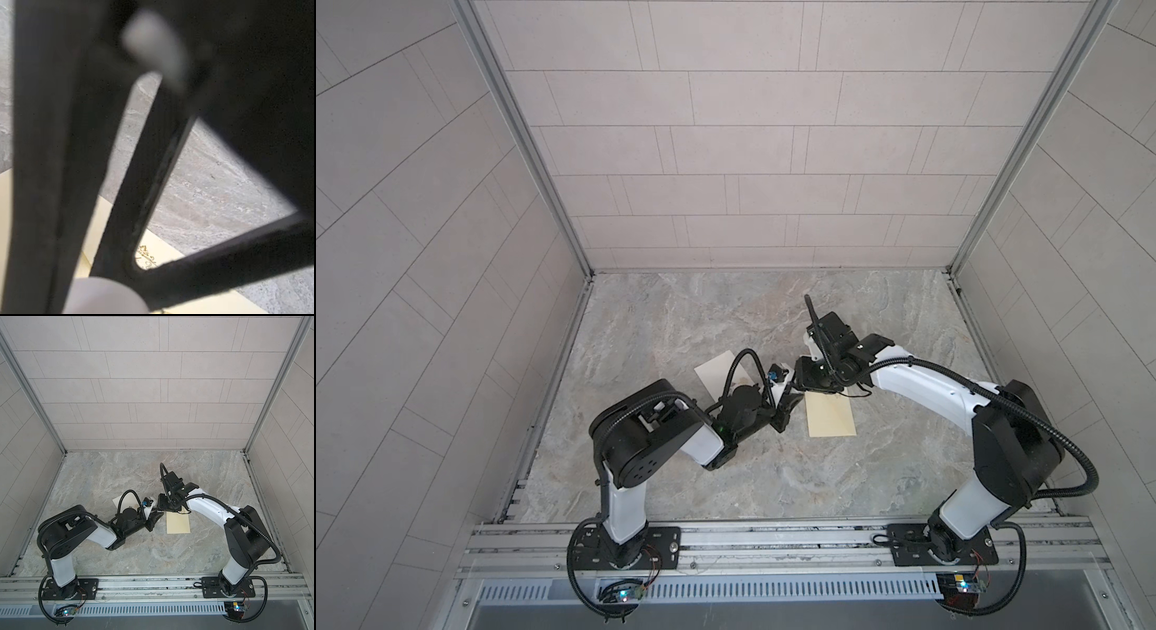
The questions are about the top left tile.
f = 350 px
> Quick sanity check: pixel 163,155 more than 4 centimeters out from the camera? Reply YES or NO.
YES
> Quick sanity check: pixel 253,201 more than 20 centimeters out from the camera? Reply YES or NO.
YES
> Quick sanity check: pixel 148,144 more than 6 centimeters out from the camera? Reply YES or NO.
YES
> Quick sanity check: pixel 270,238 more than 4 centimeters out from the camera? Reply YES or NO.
YES
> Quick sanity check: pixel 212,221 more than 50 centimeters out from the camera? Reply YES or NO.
NO
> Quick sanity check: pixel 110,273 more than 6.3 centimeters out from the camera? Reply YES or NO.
YES
